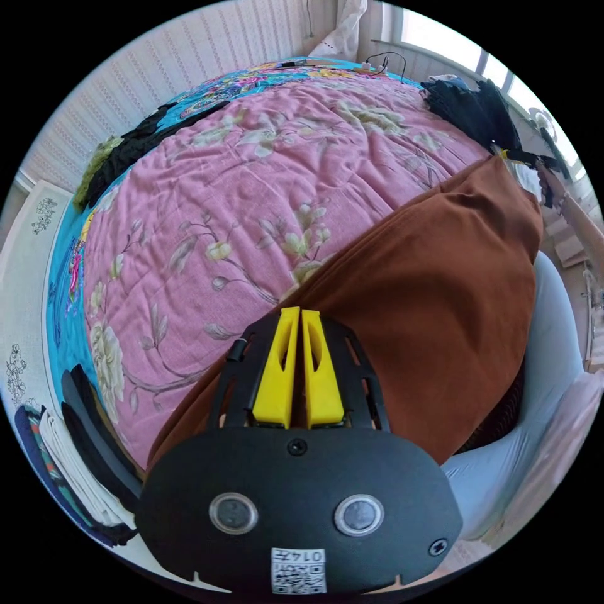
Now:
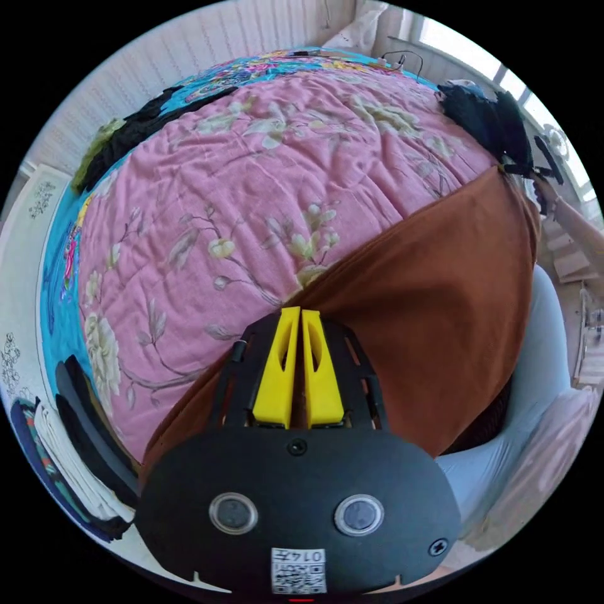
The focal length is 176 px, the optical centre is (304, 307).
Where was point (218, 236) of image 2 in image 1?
[215, 240]
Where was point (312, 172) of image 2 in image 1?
[302, 174]
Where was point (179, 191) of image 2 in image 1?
[178, 201]
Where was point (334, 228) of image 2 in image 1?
[325, 224]
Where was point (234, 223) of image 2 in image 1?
[230, 227]
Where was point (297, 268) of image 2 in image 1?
[291, 265]
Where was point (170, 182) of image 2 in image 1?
[169, 194]
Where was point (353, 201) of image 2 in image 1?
[343, 198]
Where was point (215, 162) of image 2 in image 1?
[211, 173]
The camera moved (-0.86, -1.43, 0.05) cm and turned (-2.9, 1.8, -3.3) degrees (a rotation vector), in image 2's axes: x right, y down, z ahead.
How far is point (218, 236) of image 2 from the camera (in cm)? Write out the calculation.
Same point in image 1: (215, 240)
Lens distortion: too large to triangulate
Depth: about 17.8 cm
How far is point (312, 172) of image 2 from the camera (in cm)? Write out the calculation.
Same point in image 1: (302, 174)
Lens distortion: too large to triangulate
Depth: about 19.4 cm
